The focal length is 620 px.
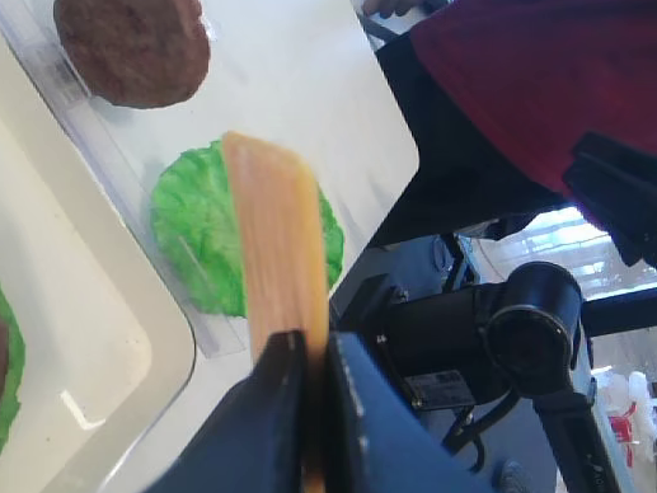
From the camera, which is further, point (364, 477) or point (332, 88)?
point (332, 88)

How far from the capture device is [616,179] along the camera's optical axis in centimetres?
39.5

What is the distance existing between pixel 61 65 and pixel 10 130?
5.3cm

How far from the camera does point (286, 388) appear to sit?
9.4cm

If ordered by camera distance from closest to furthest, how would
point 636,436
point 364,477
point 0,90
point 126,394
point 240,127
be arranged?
point 364,477 → point 0,90 → point 126,394 → point 240,127 → point 636,436

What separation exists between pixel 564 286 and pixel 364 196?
19.3 centimetres

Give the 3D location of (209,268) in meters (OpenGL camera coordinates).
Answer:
(-0.072, -0.013, -0.372)

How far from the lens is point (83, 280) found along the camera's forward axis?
0.321m

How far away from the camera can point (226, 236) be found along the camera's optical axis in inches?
14.40

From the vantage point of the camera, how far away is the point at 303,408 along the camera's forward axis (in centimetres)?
10.3

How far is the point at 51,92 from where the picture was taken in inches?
12.79

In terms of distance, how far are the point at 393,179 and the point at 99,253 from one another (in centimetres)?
37.7

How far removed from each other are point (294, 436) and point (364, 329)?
42.8 cm

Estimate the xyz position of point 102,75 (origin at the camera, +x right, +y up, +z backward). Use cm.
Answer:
(-12.3, 9.3, -33.3)

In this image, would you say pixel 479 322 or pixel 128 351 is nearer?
pixel 128 351

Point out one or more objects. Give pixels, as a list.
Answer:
- cheese (278, 235)

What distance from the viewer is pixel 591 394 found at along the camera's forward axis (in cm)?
49.2

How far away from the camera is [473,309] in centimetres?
49.2
